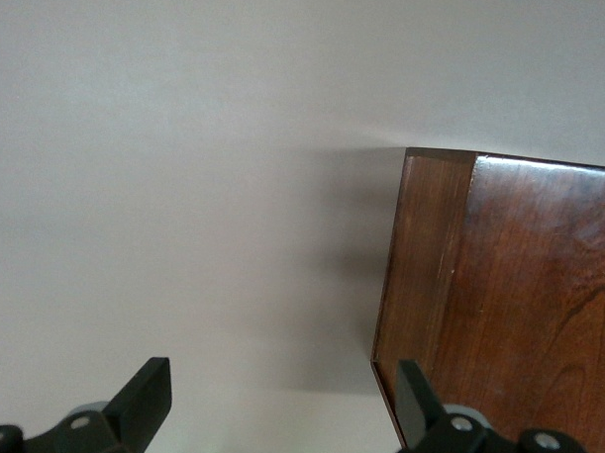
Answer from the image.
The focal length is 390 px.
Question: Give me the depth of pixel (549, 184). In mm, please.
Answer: 351 millimeters.

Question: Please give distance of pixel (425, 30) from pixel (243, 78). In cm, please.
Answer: 25.3 centimeters.

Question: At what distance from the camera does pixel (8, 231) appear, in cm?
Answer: 55.6 centimeters.

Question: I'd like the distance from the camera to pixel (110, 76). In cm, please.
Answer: 51.6 centimeters.

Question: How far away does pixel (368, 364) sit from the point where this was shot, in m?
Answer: 0.620 meters.

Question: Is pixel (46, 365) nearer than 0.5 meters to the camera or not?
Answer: No.

